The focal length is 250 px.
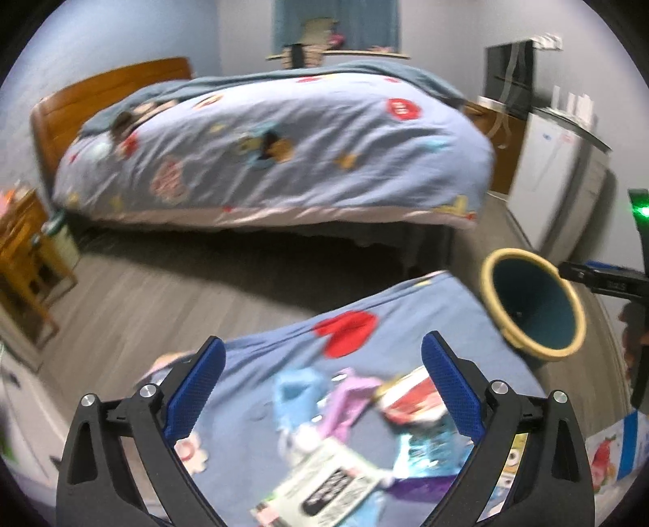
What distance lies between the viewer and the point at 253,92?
20.98 inches

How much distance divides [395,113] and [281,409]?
0.540 meters

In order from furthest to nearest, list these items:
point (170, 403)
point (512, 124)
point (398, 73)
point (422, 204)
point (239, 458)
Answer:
point (512, 124) > point (398, 73) > point (422, 204) > point (239, 458) > point (170, 403)

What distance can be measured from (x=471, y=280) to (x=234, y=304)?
73.9cm

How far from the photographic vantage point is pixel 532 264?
405 mm

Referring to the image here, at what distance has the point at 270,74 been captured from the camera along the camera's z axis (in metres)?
0.638

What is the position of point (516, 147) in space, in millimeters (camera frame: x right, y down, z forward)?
(1071, -673, 969)

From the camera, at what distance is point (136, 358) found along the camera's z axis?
1.718ft

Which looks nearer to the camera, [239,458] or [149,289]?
[239,458]

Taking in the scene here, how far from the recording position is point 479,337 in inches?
12.43

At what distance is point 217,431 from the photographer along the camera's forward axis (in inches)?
9.11

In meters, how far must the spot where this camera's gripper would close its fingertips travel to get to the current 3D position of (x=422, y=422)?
0.187

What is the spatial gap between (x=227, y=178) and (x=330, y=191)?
0.894 ft

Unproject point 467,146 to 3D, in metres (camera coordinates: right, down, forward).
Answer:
(0.262, -0.224, 0.366)

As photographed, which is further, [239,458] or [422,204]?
[422,204]

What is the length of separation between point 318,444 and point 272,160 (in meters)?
0.539

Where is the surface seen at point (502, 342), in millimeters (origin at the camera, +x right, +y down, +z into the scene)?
(273, 114, 300)

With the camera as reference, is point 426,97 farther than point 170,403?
Yes

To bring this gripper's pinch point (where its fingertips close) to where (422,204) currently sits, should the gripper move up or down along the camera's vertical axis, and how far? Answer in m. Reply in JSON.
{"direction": "up", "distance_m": 0.145}

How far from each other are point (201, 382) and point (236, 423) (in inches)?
8.79

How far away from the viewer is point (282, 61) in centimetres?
215.1

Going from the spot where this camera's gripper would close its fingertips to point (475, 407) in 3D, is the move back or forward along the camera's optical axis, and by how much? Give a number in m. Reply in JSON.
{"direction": "back", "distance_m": 0.071}

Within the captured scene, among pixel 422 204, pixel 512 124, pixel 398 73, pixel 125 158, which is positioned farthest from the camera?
pixel 512 124

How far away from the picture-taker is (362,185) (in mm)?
463

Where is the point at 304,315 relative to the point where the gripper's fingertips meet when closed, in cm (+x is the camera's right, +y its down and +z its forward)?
(-5.3, 9.0, 51.3)

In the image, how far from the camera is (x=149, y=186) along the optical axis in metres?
0.627

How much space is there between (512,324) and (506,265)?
187 millimetres
